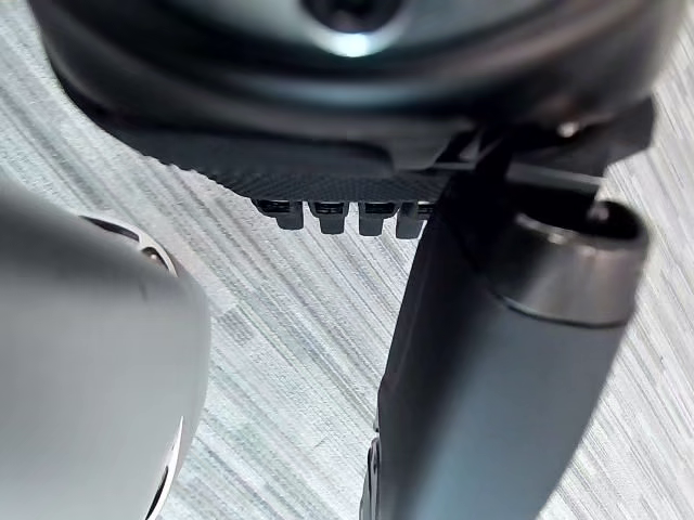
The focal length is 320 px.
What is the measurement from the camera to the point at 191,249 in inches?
21.69

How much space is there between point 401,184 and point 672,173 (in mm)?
1067

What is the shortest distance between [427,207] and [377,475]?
61 millimetres

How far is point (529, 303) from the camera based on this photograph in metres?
0.04

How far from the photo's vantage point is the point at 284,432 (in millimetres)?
635

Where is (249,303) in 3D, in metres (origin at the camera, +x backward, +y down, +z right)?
(-0.589, 0.046, -0.203)

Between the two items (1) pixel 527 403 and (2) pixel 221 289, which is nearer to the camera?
(1) pixel 527 403

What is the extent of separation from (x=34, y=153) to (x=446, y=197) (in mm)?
709

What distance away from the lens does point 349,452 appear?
2.194 feet

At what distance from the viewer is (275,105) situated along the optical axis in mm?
41

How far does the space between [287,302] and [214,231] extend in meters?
0.18

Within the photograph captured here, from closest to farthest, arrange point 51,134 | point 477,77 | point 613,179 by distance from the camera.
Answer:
point 477,77 → point 51,134 → point 613,179

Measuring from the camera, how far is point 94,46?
3.7cm

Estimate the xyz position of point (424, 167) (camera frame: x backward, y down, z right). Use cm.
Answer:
(-4.8, -1.7, 1.0)

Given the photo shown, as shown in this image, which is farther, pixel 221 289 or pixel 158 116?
pixel 221 289

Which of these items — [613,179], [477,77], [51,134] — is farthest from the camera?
[613,179]

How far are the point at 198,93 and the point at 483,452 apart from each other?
6.5cm

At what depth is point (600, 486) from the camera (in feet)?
2.79

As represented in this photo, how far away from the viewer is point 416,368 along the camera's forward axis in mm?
50

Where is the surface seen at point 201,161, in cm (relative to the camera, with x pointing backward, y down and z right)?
(-5.4, -1.9, -2.7)

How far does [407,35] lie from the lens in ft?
0.12

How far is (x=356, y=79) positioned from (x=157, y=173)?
0.61 metres

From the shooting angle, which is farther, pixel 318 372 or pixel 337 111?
pixel 318 372
